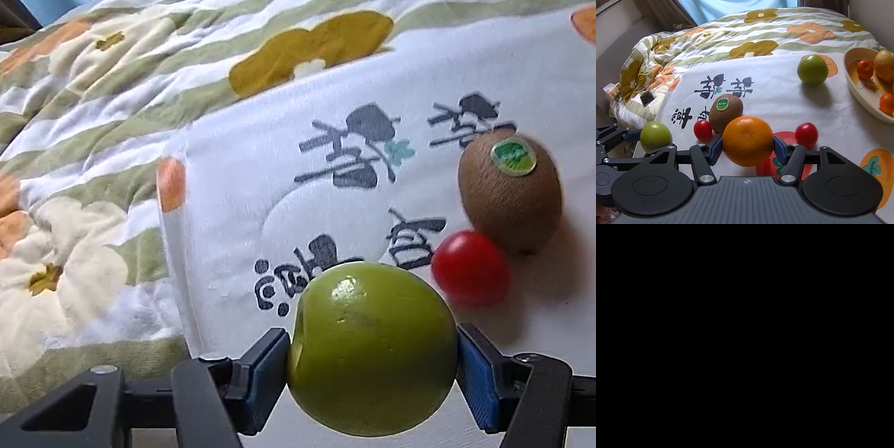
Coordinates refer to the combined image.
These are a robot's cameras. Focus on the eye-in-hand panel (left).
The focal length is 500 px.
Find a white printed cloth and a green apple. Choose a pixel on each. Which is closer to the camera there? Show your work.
White printed cloth: pixel (515, 82), depth ~ 30.9 cm
Green apple: pixel (373, 350), depth ~ 12.2 cm
Comparison: 12.2 < 30.9
Answer: green apple
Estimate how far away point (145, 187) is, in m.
0.598
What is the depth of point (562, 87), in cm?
30.0
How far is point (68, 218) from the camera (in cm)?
58.7
